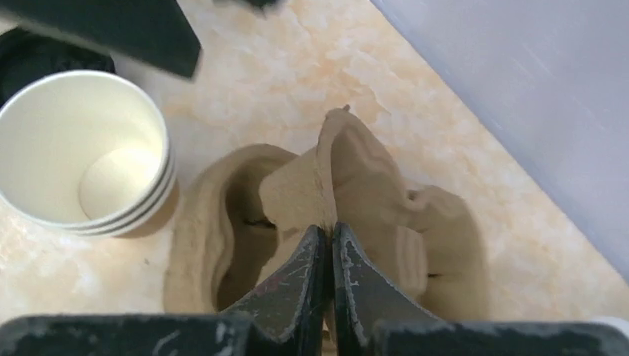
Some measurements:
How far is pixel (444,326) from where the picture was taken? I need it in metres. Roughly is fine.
0.03 m
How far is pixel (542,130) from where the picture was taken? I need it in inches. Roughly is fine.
14 in
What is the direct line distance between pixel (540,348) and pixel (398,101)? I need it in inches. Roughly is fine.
15 in
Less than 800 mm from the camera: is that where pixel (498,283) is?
Yes
